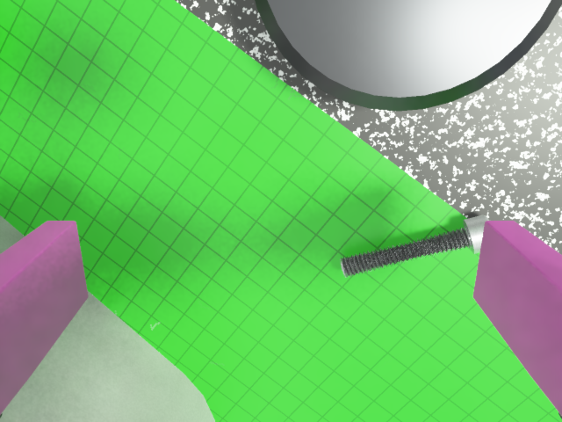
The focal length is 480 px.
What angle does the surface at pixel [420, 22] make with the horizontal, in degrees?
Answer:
Around 0 deg.
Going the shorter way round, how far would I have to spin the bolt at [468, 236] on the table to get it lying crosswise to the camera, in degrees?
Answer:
Around 19 deg.
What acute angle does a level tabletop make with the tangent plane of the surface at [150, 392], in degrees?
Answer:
Around 90 deg.
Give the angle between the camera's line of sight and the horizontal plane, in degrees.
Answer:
Around 71 deg.
